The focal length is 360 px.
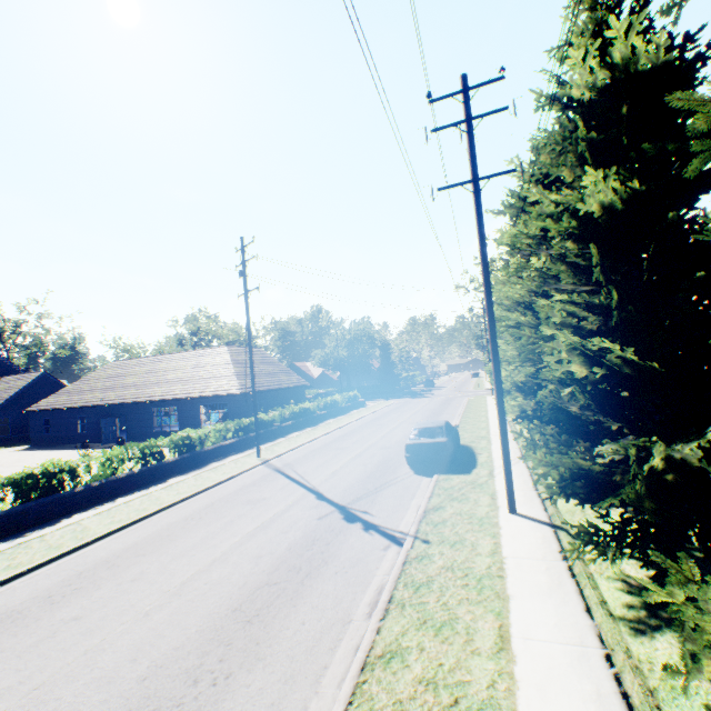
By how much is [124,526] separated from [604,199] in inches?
575

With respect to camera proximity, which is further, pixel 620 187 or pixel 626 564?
pixel 626 564

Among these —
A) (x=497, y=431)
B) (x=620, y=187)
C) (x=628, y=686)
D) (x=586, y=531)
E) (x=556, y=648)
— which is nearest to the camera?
(x=628, y=686)

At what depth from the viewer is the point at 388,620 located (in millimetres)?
5699

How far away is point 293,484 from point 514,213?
630 inches

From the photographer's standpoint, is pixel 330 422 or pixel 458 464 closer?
pixel 458 464

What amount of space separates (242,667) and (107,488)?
39.5 feet

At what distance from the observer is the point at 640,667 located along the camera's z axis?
4.57 metres

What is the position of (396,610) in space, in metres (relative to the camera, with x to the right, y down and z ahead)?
(0.68, 4.24, 5.92)

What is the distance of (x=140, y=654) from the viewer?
5582 mm

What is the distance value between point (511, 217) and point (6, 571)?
22065 mm

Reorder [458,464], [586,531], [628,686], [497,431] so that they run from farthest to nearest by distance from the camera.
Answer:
1. [497,431]
2. [458,464]
3. [586,531]
4. [628,686]

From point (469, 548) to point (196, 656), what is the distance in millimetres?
5416

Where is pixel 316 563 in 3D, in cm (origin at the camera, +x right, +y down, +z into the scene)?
(-87, 459, 784)

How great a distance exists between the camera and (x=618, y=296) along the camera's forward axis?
242 inches

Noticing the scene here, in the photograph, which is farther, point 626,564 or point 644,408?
point 626,564

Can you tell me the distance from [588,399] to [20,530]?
1637cm

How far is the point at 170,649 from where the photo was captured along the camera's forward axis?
5641mm

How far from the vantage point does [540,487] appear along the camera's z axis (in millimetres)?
10906

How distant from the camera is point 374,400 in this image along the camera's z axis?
5112 cm

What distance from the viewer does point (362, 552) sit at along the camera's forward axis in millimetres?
8148

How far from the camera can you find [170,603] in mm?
6848

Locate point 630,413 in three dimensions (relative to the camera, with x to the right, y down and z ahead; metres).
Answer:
(4.91, 1.04, 6.35)
